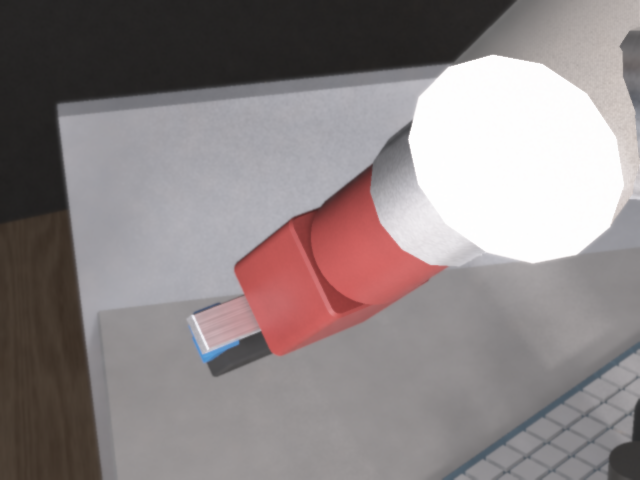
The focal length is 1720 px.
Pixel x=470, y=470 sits 102.4 centimeters from the camera.
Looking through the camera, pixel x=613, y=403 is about 107.7 centimeters away.
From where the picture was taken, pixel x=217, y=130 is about 116.4 centimeters away.
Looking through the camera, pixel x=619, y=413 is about 106.8 centimeters away.
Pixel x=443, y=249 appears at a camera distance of 52.5 centimeters.
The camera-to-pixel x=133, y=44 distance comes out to 304.8 centimeters.
